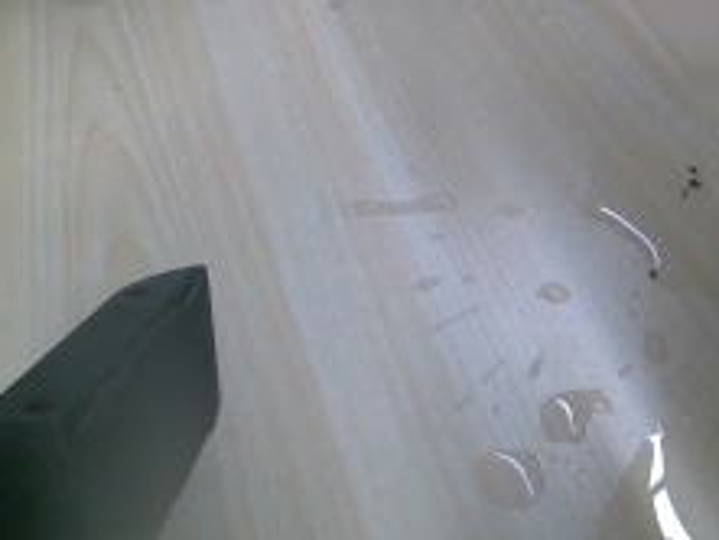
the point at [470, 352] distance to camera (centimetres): 15.9
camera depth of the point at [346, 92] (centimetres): 20.4
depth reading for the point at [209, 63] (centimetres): 21.8
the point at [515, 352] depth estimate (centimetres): 15.8
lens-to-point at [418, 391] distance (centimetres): 15.7
